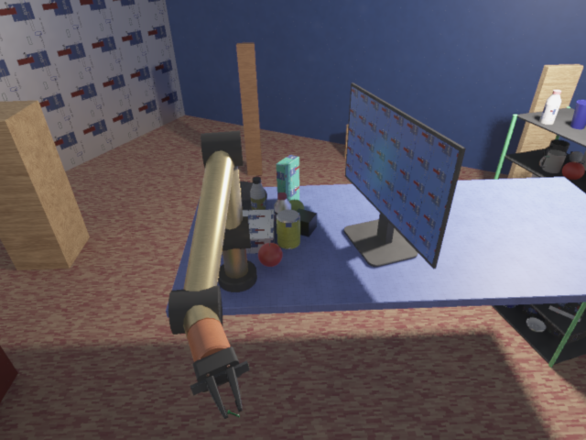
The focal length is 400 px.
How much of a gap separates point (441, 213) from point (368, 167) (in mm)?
363

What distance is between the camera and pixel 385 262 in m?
1.197

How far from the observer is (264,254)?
116.4 centimetres

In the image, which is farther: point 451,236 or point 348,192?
point 348,192

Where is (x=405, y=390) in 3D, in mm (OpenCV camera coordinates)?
(525, 800, 1865)

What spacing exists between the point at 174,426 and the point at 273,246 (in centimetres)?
110.1

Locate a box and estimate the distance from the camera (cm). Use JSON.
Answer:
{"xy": [288, 177], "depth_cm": 140.3}

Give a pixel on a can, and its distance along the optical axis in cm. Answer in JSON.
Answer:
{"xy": [288, 229], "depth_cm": 122.3}

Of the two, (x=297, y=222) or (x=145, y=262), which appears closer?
(x=297, y=222)

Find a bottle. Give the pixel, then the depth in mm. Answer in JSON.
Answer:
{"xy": [257, 194], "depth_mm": 1334}

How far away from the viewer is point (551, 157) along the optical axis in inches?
71.72

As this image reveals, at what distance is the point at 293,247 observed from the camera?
126.5 cm

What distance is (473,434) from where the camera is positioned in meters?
1.697

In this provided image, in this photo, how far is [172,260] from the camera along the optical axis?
2.674 meters

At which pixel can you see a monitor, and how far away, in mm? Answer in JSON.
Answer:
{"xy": [399, 181], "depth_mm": 1094}

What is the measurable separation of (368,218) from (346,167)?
0.198 meters

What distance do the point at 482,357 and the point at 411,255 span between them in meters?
1.146

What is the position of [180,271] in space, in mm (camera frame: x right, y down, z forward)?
(-338, 156, 1190)

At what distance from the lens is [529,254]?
1235 millimetres

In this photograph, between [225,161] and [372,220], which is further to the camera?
[372,220]

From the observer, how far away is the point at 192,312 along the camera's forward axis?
0.740 metres
